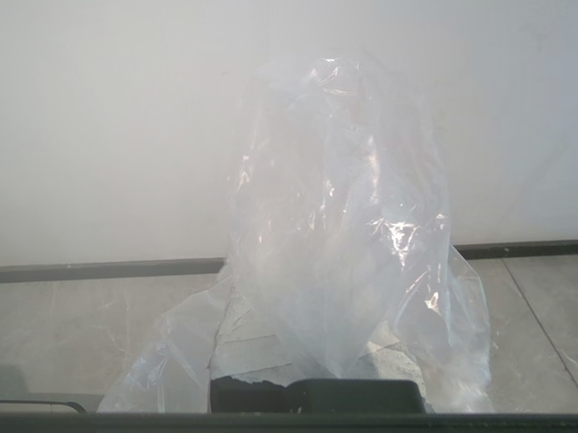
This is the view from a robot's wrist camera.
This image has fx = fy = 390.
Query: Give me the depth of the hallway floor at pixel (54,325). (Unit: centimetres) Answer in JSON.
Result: {"estimate_cm": 76.0}
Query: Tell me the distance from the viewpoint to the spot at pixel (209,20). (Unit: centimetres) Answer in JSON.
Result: {"estimate_cm": 50.1}
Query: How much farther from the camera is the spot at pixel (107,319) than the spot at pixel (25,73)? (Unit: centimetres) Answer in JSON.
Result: {"estimate_cm": 26.9}
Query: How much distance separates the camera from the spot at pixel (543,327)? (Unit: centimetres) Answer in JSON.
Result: {"estimate_cm": 86.1}
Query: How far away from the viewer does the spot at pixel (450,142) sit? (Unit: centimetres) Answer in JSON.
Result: {"estimate_cm": 70.2}
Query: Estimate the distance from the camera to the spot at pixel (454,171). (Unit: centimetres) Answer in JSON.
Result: {"estimate_cm": 75.2}
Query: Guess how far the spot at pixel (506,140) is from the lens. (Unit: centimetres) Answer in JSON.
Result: {"estimate_cm": 71.5}
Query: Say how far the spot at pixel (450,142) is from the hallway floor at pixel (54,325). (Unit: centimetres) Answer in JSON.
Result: {"estimate_cm": 83.7}
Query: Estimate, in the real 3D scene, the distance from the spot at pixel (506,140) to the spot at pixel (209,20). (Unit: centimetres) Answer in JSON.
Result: {"estimate_cm": 54.2}
